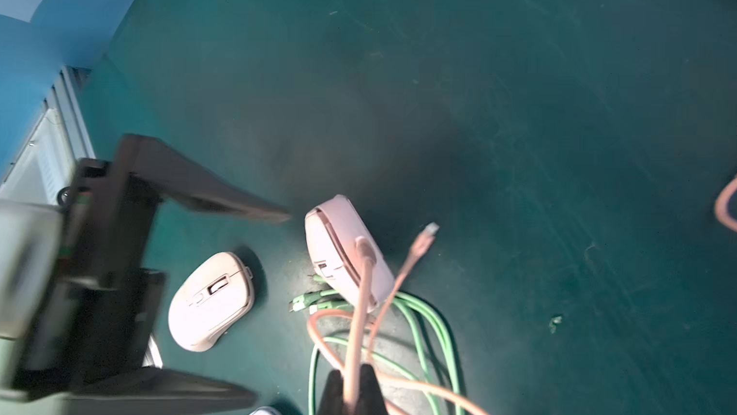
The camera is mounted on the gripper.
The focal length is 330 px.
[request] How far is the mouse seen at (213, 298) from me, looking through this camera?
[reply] 0.294 m.
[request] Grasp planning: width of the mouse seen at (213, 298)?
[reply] 0.061 m.
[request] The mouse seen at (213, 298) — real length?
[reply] 0.097 m.
